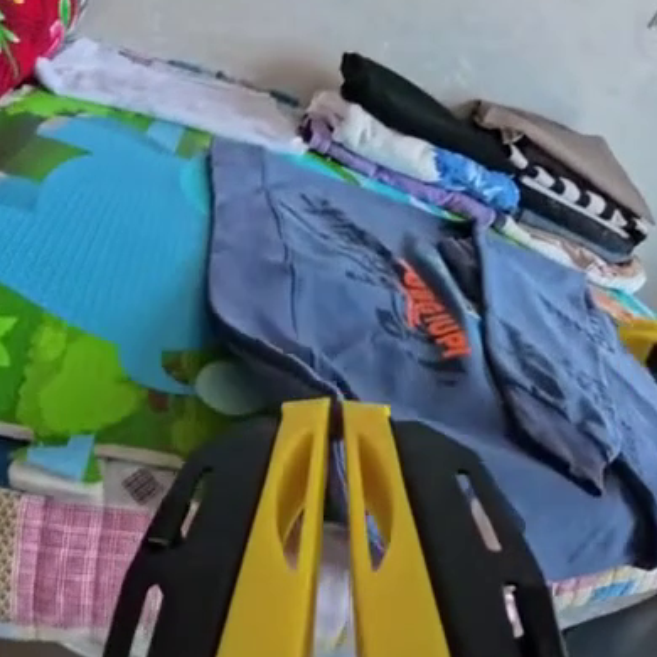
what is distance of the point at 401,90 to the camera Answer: 37.7 inches
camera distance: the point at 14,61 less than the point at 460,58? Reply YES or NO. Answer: YES
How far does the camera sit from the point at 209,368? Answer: 12.9 inches
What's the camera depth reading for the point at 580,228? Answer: 41.9 inches
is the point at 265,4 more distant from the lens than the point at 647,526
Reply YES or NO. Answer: YES
